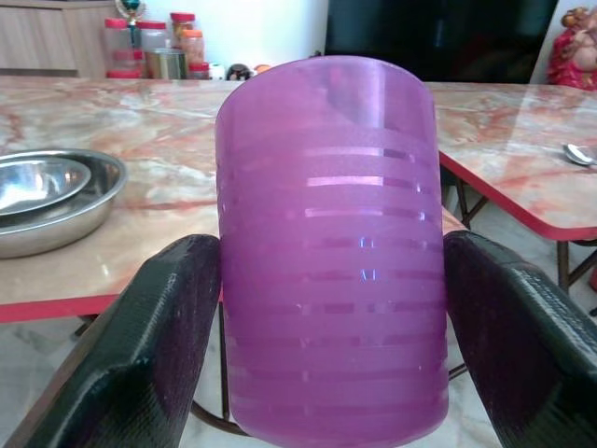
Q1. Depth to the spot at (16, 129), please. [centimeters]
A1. 60.5 cm from the camera.

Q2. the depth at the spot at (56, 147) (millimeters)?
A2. The spot at (56, 147) sits about 545 mm away.

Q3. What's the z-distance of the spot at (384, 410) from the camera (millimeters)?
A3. I'd say 77 mm.

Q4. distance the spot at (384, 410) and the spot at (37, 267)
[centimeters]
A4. 32.2 cm or so.

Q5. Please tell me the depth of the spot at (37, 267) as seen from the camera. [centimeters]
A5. Estimated at 30.4 cm.

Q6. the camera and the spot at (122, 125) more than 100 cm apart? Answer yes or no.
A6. No.

